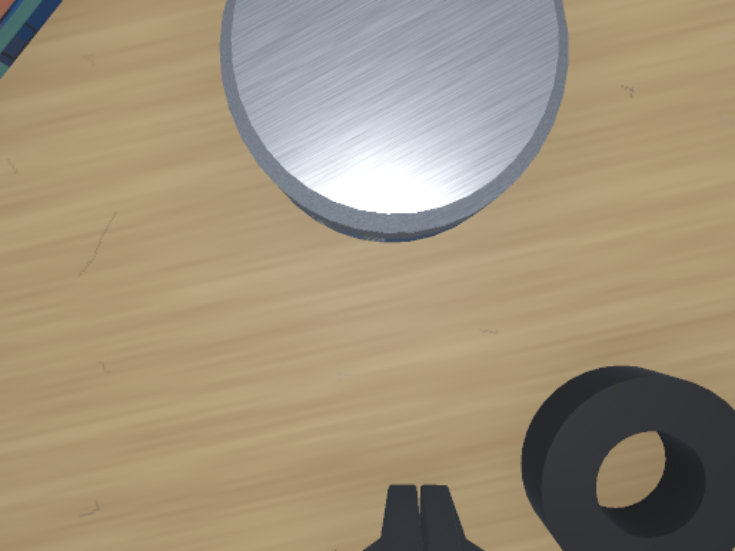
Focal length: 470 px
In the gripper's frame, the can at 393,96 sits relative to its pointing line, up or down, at 11.7 cm up.
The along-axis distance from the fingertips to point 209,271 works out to 2.8 cm.
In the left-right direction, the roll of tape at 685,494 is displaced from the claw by 8.2 cm right.
